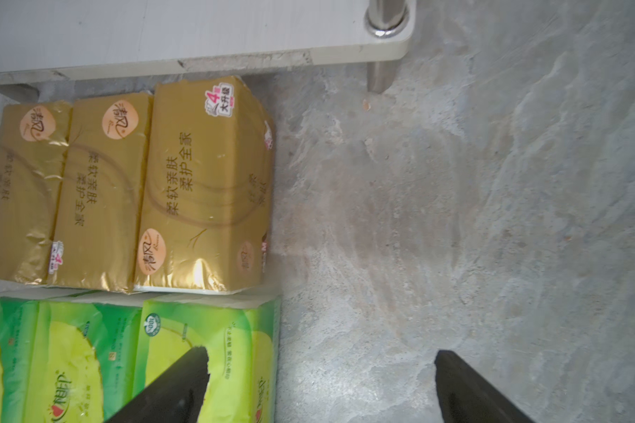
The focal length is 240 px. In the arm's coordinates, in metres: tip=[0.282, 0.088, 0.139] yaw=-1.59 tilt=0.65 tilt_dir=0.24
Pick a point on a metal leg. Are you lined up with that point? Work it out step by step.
Metal leg: pixel (394, 16)
Spot straight below the gripper: (347, 307)
Offset right in the image: about 0.040 m
Offset up in the image: about 0.191 m
Image right, in the arm's axes = (cos(yaw), sin(yaw)) = (cos(-1.59), sin(-1.59)) = (-0.019, -1.000)
Image up, in the arm's axes = (-sin(yaw), cos(yaw)) = (1.000, -0.019)
Move = offset right * image right + offset up * image up = 0.040 * (-0.019, -1.000) + 0.191 * (1.000, -0.019) = (0.190, -0.044) m
Target = tip + move = (0.282, 0.088) + (0.190, -0.044) = (0.472, 0.044) m
Distance to move = sqrt(0.190^2 + (-0.044)^2) = 0.195 m
Lined up (within 0.02 m)? 0.195 >= 0.02, so no
